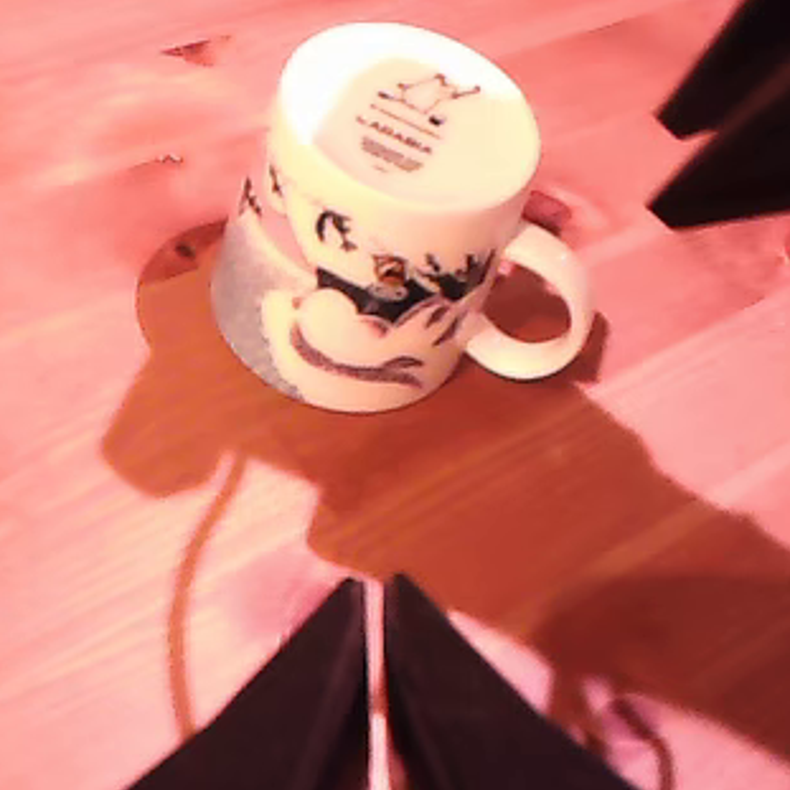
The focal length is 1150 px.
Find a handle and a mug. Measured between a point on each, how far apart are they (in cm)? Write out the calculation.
Handle: at (534, 247), depth ≈ 31.4 cm
Mug: at (377, 214), depth ≈ 28.5 cm
Offset across the image ≈ 4.4 cm
Depth offset = 31.4 − 28.5 = 2.9 cm
Straight-line distance = √(offset across the image² + depth offset²) = √(4.4² + 2.9²) = 5.3 cm
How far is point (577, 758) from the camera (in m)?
0.090
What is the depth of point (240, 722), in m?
0.096
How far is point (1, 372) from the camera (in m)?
0.320
